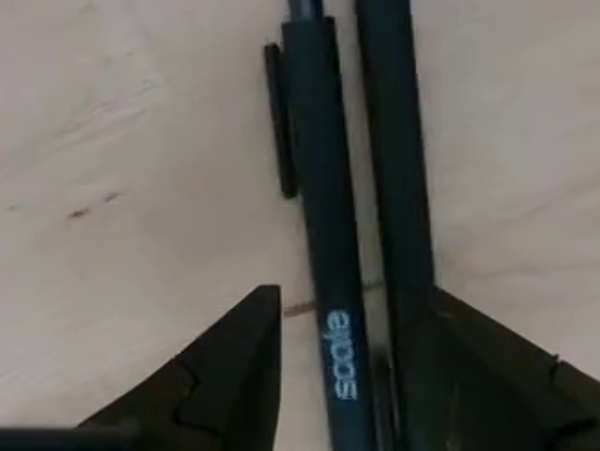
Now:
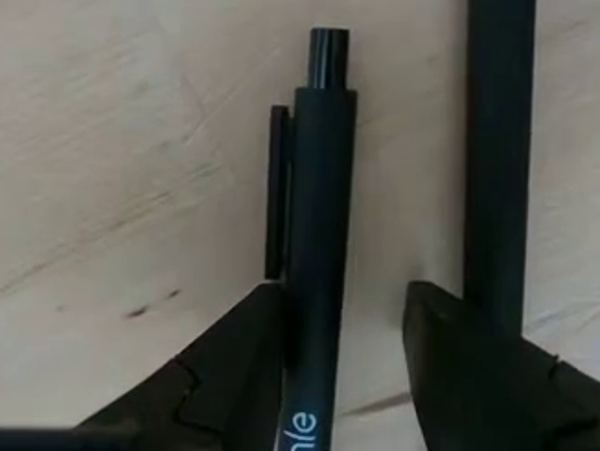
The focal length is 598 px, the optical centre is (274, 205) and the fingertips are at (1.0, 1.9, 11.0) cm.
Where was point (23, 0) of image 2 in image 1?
out of view
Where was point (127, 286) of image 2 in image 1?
[72, 188]
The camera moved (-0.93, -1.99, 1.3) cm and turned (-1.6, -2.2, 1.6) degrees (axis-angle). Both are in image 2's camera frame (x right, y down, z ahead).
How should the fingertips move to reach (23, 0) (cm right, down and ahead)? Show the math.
In image 1: out of view, so can't triangulate
Depth by eye ≈ 9.3 cm
Right of the camera = (x - centre x) · depth / focal length = (23 - 274) · 9.3 / 598 = -3.9 cm
Down from the camera = (y - centre y) · depth / focal length = (0 - 205) · 9.3 / 598 = -3.2 cm
Offset = (right, down, depth) - fingertips = (-3.9, -3.2, 9.3) - (1.0, 1.9, 11.0) = (-4.9, -5.1, -1.7) cm
Would closing now pinch that exact spot? no
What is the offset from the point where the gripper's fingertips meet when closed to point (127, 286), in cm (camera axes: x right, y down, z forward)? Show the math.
In image 1: (72, 188)
Lens distortion: small
Without the rotation = (72, 188) rotated by (1.6, 2.2, -1.6) degrees = (96, 177)
Parallax in y = 177 - 286 = -109 px
Pixels from centre = 177 - 205 = -28 px
Depth = (focal length · move down - pixels from centre · move ahead) / parallax = (598 · (-1.99) - (-28) · 1.3) / (-109) = (-1190.02 - (-36.4)) / (-109) = -1153.62 / (-109) = 10.6 cm
Right of the camera = (x - centre x) · depth / focal length = (127 - 274) · 10.6 / 598 = -2.6 cm
Down from the camera = (y - centre y) · depth / focal length = (286 - 205) · 10.6 / 598 = 1.4 cm
Offset = (right, down, depth) - fingertips = (-2.6, 1.4, 10.6) - (1.0, 1.9, 11.0) = (-3.6, -0.5, -0.4) cm
Would closing now pinch that exact spot? maybe
